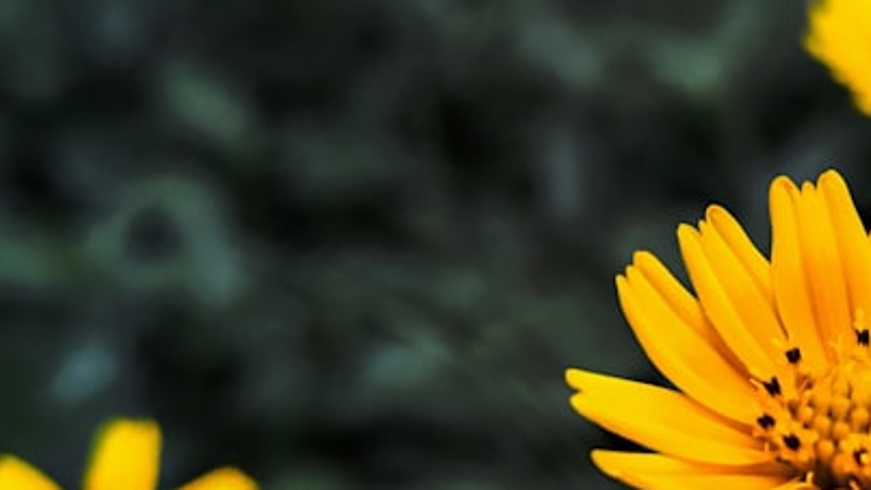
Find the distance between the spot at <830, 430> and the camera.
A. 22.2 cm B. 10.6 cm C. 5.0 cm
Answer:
B
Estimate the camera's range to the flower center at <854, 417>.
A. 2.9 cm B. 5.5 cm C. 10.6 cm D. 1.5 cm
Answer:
C
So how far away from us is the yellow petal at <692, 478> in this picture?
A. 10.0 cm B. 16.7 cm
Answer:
A
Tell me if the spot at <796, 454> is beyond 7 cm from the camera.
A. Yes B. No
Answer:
A
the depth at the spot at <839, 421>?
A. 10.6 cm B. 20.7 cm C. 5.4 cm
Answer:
A
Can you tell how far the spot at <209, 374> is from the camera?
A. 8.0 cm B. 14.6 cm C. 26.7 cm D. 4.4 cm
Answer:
C
